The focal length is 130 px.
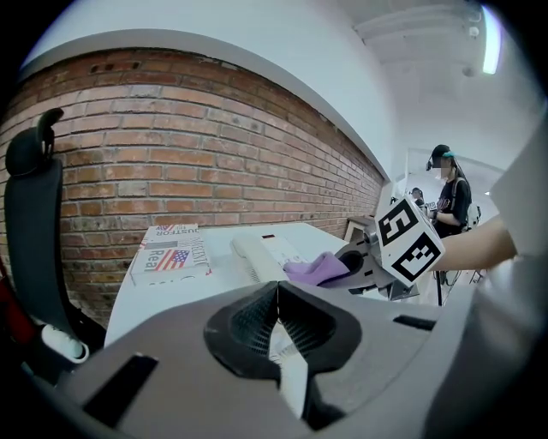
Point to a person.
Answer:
(447, 193)

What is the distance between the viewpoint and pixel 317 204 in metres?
0.891

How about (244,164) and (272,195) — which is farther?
(272,195)

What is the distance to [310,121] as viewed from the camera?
0.645 metres

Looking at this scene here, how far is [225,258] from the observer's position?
0.341 meters

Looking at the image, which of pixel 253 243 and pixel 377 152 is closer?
pixel 253 243

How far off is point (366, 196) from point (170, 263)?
6.496ft

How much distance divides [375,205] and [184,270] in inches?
102.80

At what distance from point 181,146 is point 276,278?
512 millimetres

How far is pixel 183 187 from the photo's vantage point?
16.16 inches

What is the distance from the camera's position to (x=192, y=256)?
260 millimetres

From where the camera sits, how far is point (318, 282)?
0.657ft

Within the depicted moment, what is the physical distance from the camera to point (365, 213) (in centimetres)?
165.1

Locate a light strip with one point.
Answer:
(490, 42)

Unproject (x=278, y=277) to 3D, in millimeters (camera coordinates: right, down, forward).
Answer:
(6, 97, 201)

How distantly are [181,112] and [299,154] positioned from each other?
1.917ft

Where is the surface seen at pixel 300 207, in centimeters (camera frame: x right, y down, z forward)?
(16.1, -6.6, 80.2)

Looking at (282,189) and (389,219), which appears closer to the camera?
(389,219)

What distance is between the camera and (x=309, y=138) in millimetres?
678
